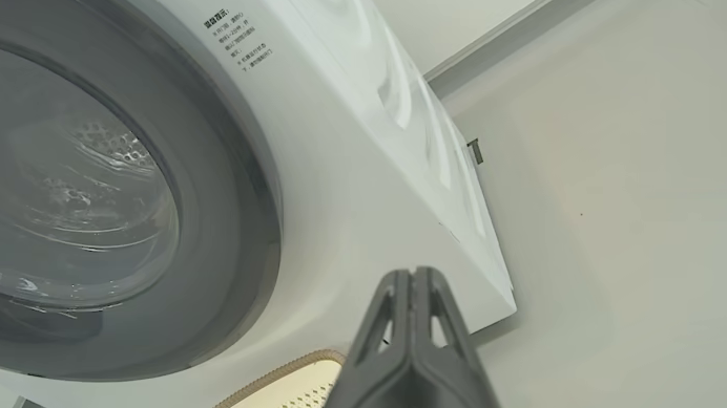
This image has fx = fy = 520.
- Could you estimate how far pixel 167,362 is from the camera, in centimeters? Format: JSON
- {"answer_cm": 58.0}
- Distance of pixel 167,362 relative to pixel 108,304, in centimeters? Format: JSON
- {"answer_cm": 8.7}
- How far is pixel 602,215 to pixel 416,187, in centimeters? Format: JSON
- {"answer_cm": 31.6}
